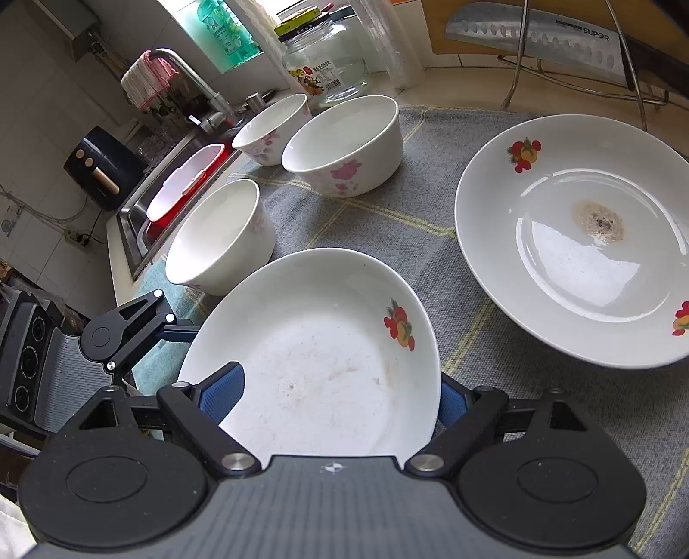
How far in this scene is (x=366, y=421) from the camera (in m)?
0.146

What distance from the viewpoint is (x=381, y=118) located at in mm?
249

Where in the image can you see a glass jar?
[327,65]

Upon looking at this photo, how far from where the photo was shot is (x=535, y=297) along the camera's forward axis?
139 millimetres

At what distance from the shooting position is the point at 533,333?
113mm

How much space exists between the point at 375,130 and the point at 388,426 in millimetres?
243

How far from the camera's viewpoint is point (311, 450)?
150 mm

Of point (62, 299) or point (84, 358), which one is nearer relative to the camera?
point (84, 358)

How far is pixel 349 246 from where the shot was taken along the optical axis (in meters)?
0.241

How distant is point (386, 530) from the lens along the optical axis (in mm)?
39

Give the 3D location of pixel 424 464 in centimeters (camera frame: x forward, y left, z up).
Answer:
(5.6, -1.8, -3.4)

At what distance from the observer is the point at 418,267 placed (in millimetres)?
199

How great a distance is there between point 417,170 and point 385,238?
7.5 centimetres

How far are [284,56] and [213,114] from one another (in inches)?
12.40

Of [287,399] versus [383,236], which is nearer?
[287,399]

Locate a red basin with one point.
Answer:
(185, 185)

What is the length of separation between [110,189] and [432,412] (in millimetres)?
1202

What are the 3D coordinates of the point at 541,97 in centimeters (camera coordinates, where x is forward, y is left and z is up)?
(22.1, -20.6, 19.4)

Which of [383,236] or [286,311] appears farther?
[383,236]
